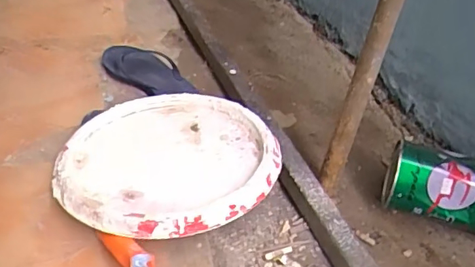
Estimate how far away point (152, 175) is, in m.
0.704
